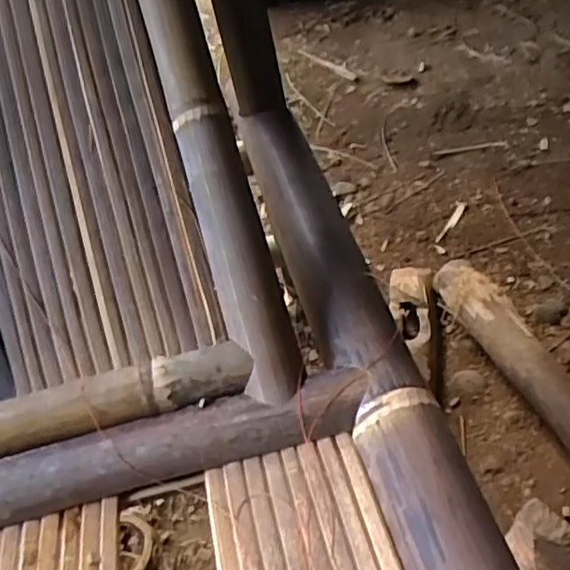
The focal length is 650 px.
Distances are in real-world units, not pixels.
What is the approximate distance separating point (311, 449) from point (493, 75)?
1.162 m

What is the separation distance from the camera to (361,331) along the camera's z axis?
20.52 inches

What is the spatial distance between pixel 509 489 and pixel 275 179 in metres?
0.464

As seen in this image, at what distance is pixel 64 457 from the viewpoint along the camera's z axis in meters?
0.486

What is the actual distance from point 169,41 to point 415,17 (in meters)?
1.202

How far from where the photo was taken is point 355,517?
43.6cm

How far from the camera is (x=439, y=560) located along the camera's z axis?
385mm

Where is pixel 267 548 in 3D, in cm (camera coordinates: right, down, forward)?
(-1.1, 17.8, 43.0)

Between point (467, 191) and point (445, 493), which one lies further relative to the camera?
point (467, 191)

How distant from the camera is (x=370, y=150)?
1.280 m

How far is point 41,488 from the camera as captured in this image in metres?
0.476

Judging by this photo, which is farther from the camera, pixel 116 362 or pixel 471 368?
pixel 471 368

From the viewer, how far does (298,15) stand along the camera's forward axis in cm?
160.5

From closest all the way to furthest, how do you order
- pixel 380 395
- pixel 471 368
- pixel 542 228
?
1. pixel 380 395
2. pixel 471 368
3. pixel 542 228

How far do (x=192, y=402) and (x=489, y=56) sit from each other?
4.011 feet

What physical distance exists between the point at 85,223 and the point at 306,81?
102.7 cm

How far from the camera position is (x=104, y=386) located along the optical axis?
504 millimetres

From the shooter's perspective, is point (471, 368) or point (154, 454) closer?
point (154, 454)

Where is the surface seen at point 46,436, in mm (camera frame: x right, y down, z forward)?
(-179, 116, 503)

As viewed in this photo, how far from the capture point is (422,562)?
0.391 meters

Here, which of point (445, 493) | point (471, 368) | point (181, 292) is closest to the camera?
point (445, 493)

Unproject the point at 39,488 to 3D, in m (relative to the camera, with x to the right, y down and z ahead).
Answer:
(-0.175, 0.147, 0.476)
